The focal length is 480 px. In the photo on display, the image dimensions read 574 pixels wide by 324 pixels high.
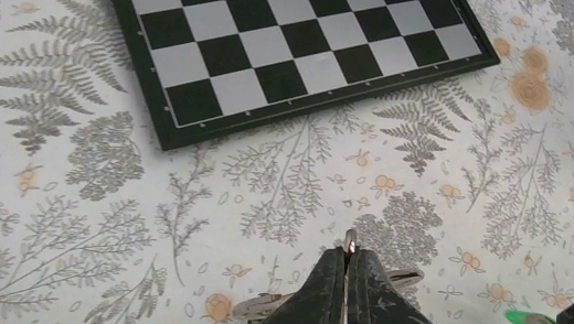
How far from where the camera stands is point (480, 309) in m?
0.36

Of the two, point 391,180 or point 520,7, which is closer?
point 391,180

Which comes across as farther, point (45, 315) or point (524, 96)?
point (524, 96)

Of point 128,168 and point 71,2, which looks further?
point 71,2

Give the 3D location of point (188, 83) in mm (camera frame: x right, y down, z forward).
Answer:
(-75, -60, 391)

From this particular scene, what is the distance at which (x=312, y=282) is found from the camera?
108 mm

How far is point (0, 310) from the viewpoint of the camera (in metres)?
0.33

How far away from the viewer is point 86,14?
0.43m

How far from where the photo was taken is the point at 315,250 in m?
0.36

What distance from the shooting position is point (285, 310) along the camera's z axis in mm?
91

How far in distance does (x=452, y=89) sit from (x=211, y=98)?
0.22m

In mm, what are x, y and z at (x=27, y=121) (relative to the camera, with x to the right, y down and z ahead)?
(-190, -28, 386)

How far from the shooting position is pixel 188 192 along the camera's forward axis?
0.38 m

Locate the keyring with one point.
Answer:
[350,243]

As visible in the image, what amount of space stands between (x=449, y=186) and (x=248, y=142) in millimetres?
175

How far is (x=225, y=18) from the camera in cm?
42.0

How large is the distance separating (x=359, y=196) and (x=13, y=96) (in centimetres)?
27.3

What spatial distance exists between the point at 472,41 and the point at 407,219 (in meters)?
0.19
